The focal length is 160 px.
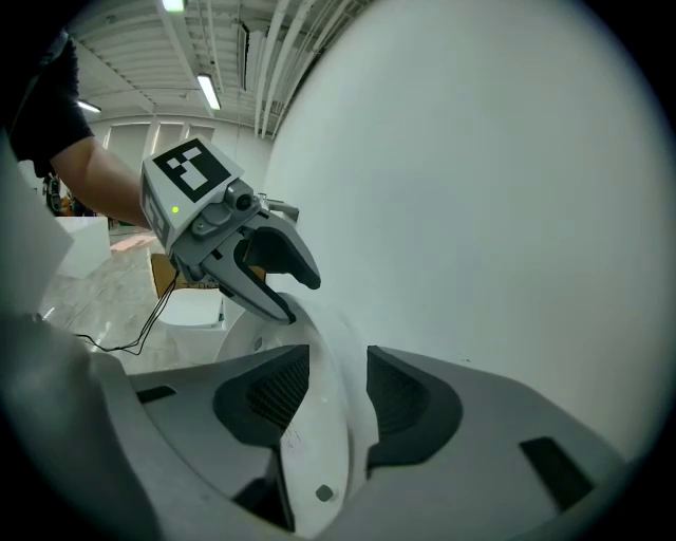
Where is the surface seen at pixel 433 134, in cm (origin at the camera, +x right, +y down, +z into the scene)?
(11.6, -15.6, 13.8)

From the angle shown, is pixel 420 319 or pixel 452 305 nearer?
pixel 452 305

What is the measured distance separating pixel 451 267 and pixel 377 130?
10.14 inches

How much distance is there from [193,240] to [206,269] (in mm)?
30

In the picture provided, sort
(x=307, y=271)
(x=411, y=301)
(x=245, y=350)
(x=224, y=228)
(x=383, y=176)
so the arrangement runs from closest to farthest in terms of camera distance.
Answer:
(x=224, y=228) < (x=411, y=301) < (x=307, y=271) < (x=383, y=176) < (x=245, y=350)

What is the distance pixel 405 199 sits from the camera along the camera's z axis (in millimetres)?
175

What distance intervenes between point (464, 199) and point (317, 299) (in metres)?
0.31

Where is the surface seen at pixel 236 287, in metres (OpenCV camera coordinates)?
(-0.084, 0.017, 0.124)

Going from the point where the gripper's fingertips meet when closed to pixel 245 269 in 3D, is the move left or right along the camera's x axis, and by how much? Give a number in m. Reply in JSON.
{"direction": "left", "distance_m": 0.074}

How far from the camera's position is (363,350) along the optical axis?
0.20 m

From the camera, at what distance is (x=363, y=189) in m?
0.24

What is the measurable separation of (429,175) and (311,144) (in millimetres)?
578

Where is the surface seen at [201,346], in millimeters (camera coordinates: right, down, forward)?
(-821, 480, 760)

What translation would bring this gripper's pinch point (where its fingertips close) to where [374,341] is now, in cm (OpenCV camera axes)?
(5.8, 4.2, 8.7)

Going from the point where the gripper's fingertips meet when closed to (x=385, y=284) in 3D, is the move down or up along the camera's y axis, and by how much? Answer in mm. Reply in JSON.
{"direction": "up", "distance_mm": 32}

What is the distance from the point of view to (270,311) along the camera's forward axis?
5.30 inches

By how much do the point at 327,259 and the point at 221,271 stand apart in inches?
8.76

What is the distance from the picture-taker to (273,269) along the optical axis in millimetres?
204

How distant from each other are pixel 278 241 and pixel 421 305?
172mm

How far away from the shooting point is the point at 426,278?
0.15 meters

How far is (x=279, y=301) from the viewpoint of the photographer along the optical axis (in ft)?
0.46

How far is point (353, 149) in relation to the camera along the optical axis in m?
0.28

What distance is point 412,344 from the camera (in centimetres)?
14.8

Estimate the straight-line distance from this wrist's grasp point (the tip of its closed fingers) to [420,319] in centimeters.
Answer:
10.1

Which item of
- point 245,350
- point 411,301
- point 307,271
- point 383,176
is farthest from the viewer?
point 245,350

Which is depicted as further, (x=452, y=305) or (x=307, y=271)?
(x=307, y=271)

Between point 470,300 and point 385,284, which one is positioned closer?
point 470,300
